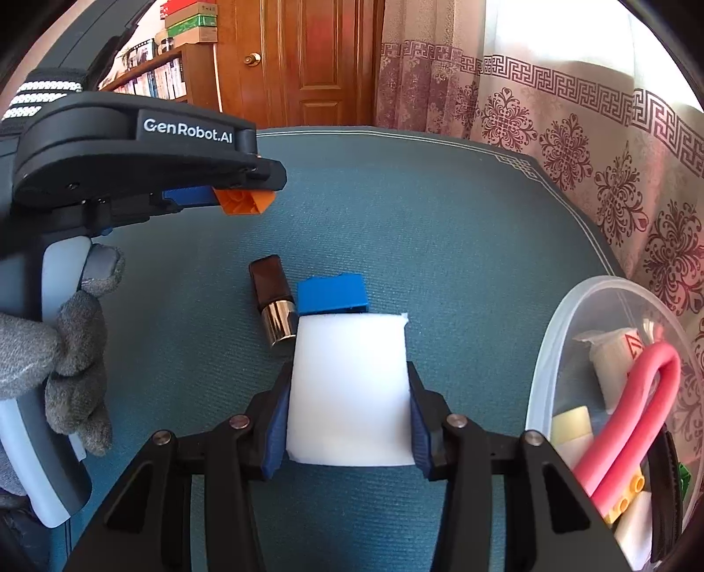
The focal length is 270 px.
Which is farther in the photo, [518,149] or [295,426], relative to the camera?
[518,149]

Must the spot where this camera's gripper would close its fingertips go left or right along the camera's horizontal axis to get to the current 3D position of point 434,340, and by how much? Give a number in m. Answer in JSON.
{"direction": "right", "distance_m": 0.045}

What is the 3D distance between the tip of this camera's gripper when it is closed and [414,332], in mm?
41

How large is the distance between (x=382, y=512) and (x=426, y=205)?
0.224 meters

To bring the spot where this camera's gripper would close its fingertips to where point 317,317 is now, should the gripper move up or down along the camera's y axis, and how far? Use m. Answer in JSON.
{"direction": "up", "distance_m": 0.030}

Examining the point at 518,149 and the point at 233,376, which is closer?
the point at 233,376

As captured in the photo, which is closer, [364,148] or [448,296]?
[448,296]

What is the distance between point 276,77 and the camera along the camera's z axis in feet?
2.856

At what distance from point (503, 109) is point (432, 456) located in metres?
0.559

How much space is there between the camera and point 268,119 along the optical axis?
3.366 feet

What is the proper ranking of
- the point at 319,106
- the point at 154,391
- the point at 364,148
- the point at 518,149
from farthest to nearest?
1. the point at 319,106
2. the point at 518,149
3. the point at 364,148
4. the point at 154,391

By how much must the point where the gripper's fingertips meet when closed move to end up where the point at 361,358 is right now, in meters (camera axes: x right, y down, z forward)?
(0.004, -0.014, -0.026)

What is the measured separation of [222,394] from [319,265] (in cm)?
9.8

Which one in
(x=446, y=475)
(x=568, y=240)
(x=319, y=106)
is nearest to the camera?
(x=446, y=475)

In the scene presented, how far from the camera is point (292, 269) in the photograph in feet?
0.557

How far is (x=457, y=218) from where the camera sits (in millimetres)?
210

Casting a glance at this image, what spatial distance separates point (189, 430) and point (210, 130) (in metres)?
0.128

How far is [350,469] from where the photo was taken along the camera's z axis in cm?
9.9

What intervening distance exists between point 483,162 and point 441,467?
38.7 cm

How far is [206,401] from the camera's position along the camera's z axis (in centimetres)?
11.5

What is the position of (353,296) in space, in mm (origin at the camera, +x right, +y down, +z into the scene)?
(3, -2, 119)

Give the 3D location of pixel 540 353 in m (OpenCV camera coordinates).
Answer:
(0.082, 0.023, 0.093)

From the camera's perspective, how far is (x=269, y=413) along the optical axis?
81 millimetres

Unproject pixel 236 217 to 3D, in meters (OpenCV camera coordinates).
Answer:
(-0.095, -0.072, 0.210)

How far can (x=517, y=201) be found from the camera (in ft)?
0.793

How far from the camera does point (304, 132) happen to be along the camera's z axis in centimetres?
36.8

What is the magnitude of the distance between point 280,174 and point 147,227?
17.8 cm
